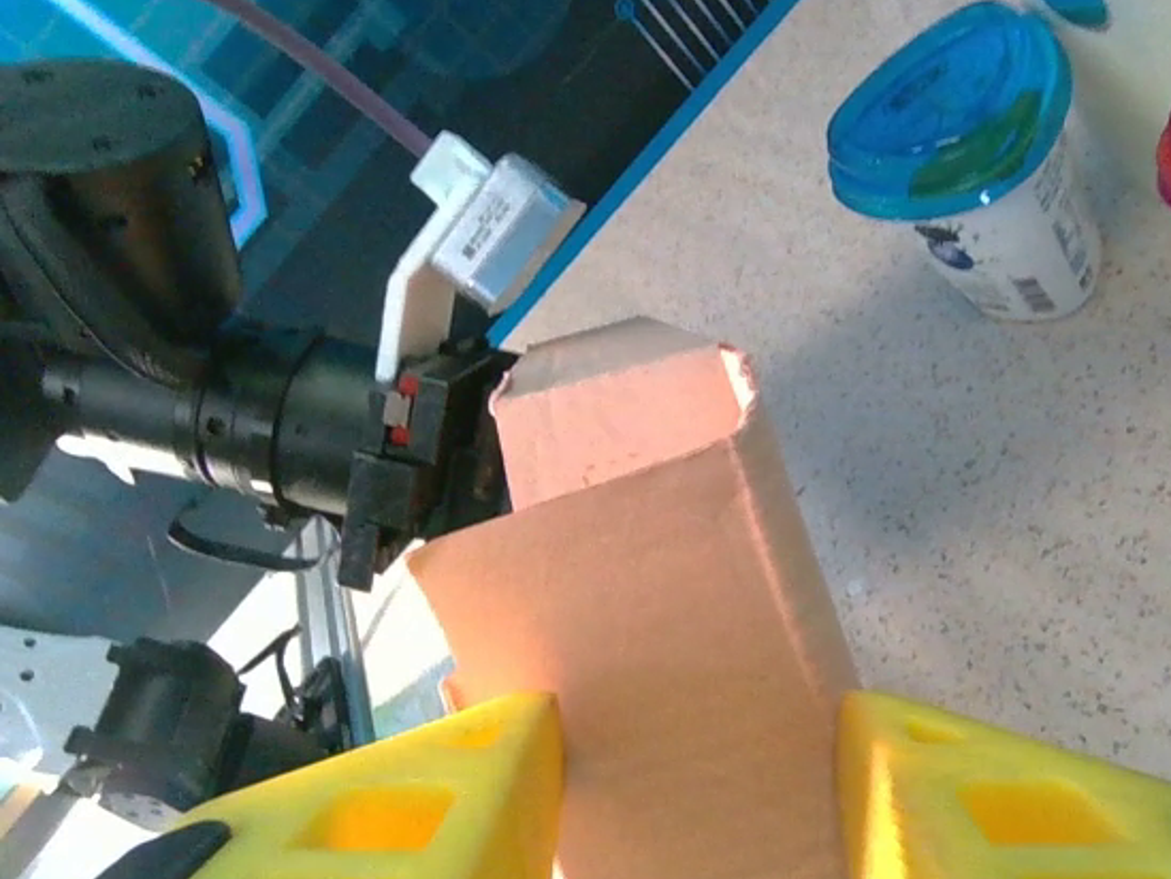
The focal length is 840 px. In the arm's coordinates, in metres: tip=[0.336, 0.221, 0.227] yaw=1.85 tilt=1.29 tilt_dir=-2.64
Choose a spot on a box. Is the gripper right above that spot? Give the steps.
Box: pixel (647, 587)
Going straight down, the gripper lands at: (698, 734)
Offset right in the picture: about 0.006 m (measured parallel to the ground, though from here the point appears left of the landing spot)
Offset up in the picture: about 0.009 m
Picture right, in the arm's axes = (cos(yaw), sin(yaw)) = (cos(1.85), sin(1.85)) = (-0.276, 0.961)
Picture up, in the arm's axes = (-sin(yaw), cos(yaw)) = (-0.961, -0.276)
Move = offset right * picture right + offset up * picture up = 0.006 * (-0.276, 0.961) + 0.009 * (-0.961, -0.276) = (-0.010, 0.003) m
New position = tip + move = (0.336, 0.221) + (-0.010, 0.003) = (0.326, 0.224) m
Length of the move = sqrt((-0.010)^2 + 0.003^2) = 0.010 m
Lined up (within 0.02 m)? 0.010 < 0.02, so yes
